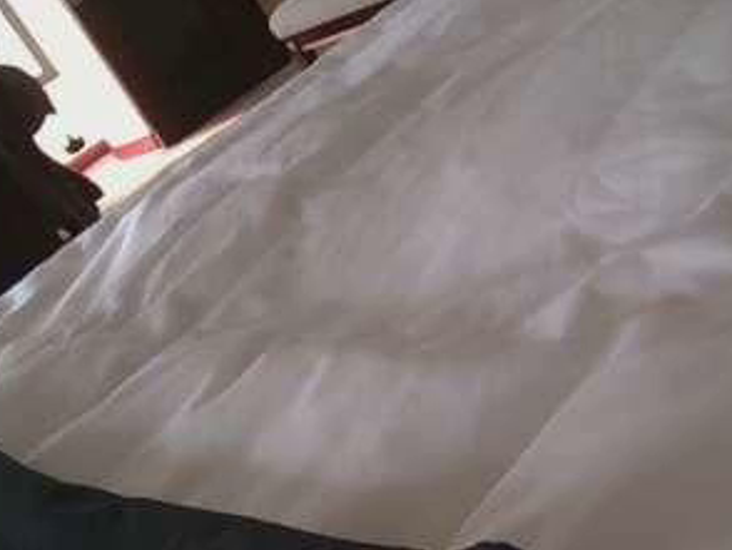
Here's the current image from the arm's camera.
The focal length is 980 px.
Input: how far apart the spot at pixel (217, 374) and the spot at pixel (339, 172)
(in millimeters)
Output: 203 millimeters.
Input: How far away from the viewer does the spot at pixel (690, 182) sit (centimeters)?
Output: 39.0 centimeters.
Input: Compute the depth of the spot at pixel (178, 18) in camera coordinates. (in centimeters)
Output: 518.6 centimeters.
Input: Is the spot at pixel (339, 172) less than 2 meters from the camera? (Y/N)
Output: Y.
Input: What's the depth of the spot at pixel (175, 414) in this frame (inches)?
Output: 17.8 inches.
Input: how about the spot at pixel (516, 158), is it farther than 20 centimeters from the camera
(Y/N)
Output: Y.
